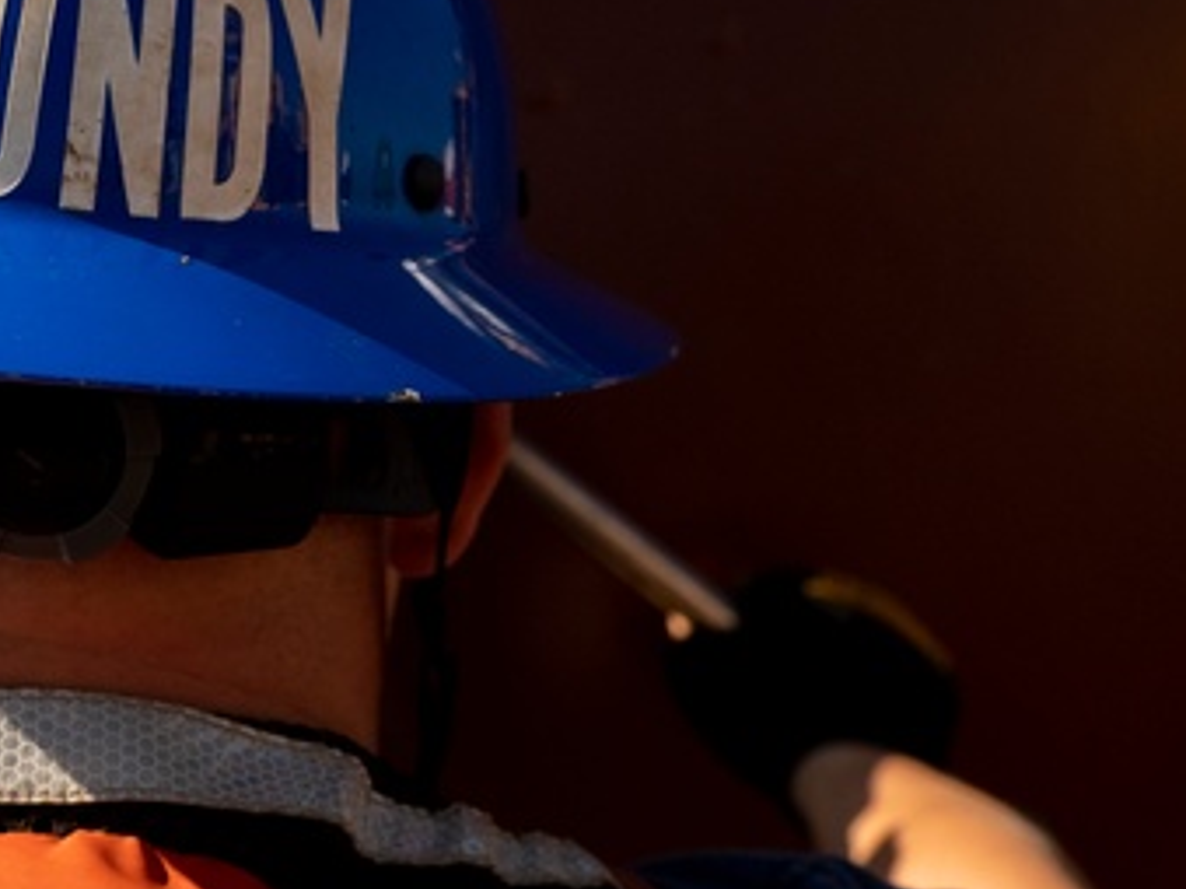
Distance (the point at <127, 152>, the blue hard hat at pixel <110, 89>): 1.7 cm.
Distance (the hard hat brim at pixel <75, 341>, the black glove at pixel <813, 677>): 40.6 cm.
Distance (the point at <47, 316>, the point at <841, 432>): 48.7 cm.
